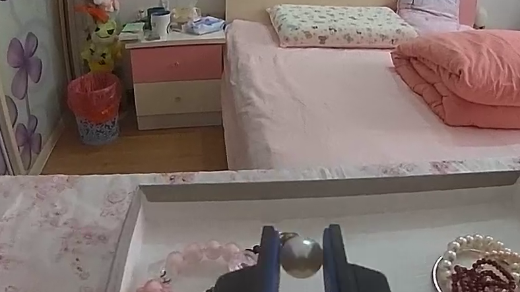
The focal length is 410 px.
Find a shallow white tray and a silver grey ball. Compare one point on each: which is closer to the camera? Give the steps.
Shallow white tray: pixel (396, 223), depth ≈ 30.6 cm
Silver grey ball: pixel (301, 256), depth ≈ 11.8 cm
Depths: 11.8 < 30.6
Closer: silver grey ball
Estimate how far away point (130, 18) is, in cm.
196.1
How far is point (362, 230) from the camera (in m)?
0.298
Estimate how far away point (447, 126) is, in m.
1.195
